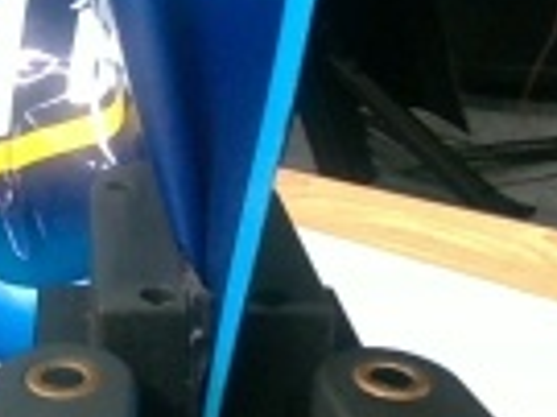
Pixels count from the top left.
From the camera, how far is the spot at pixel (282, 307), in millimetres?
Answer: Around 82 mm.
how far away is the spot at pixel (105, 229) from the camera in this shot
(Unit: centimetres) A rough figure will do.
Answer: The camera is 9 cm from the spot at pixel (105, 229).
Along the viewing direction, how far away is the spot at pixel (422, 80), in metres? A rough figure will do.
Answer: I'd estimate 1.64 m.
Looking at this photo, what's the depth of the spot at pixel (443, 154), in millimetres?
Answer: It's roughly 1667 mm from the lens.
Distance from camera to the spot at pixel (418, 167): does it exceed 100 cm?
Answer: Yes.
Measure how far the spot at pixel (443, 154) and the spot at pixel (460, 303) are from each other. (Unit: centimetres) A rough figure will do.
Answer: Approximately 116 cm.
